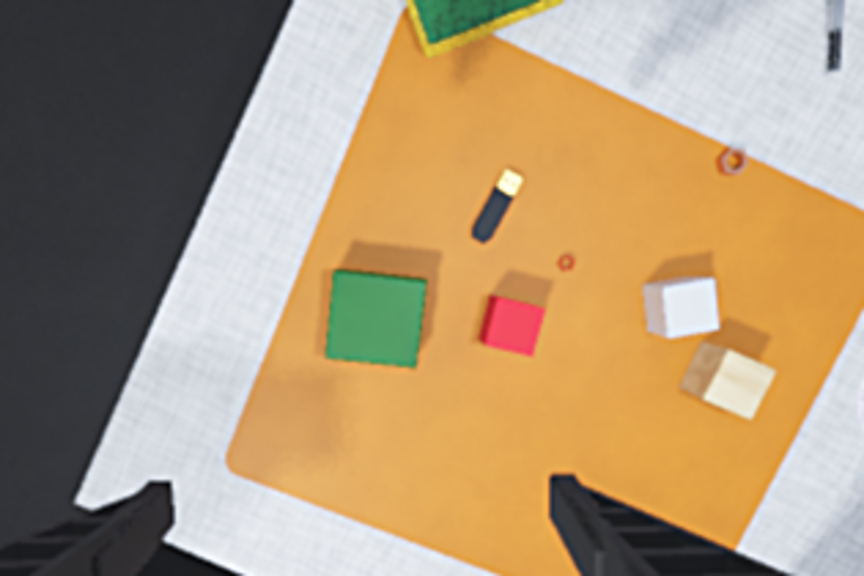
Of the two candidates, the cube at (511, 325) and the bolt, the one nearest the TCP is the cube.
Along the tool axis, the block at (728, 379) sits beyond the tool tip by 9.3 inches.
Centering the claw on the nut at (739, 163) means moving it 9.1 inches right and 4.3 inches up.
